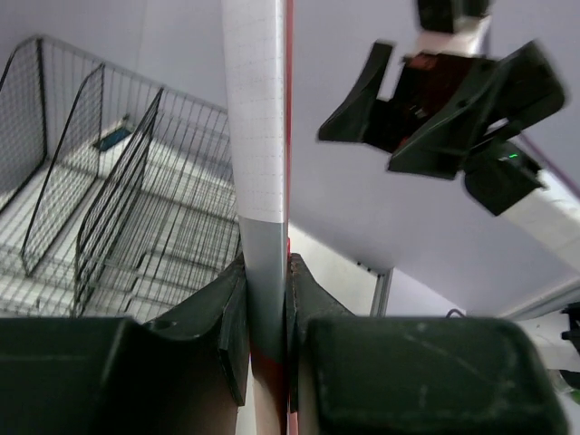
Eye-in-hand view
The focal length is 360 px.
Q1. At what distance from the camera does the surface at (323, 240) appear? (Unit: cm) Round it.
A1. 85 centimetres

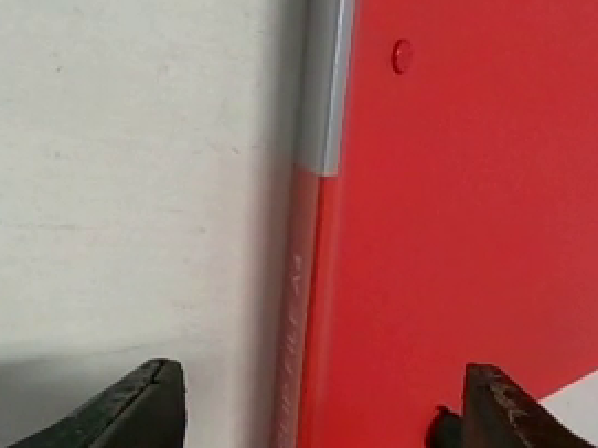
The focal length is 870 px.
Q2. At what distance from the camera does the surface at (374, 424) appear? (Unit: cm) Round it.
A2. 24 centimetres

